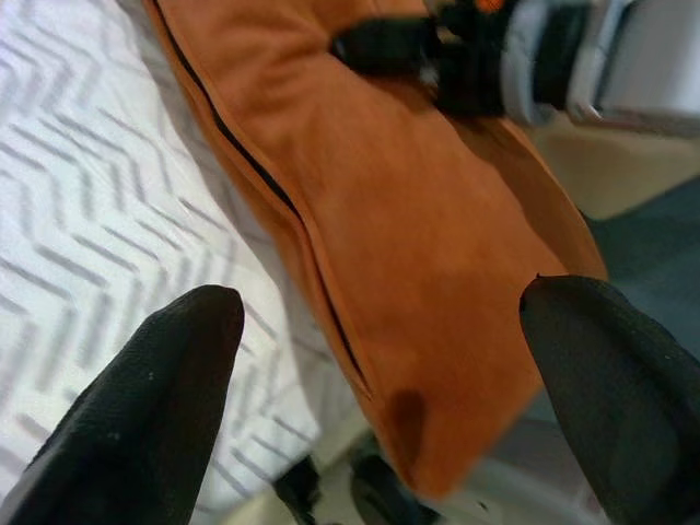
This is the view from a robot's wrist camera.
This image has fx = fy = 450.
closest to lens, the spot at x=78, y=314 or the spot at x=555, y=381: The spot at x=555, y=381
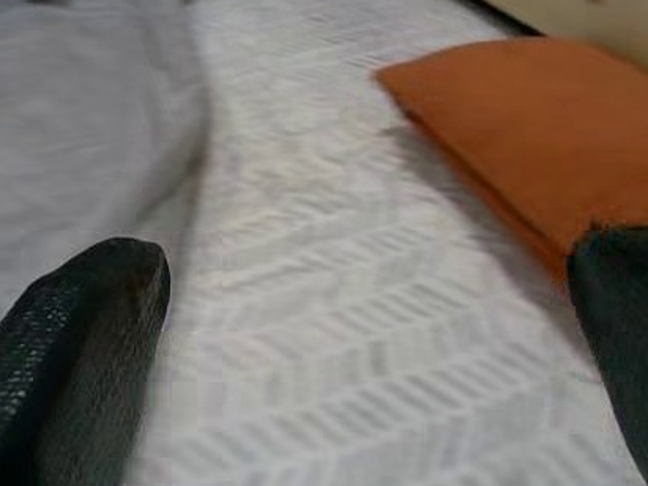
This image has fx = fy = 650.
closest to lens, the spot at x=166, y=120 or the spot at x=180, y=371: The spot at x=180, y=371
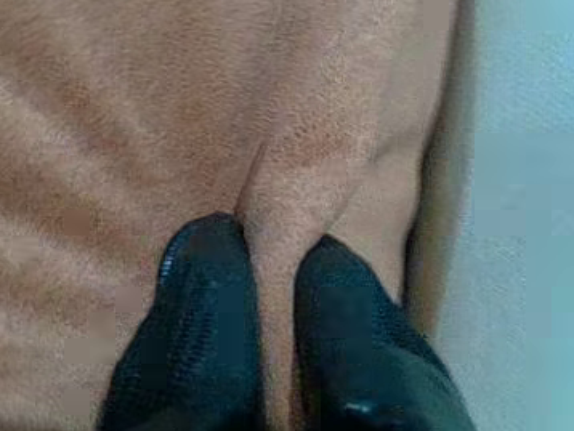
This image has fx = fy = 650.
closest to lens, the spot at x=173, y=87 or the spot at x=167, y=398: The spot at x=167, y=398
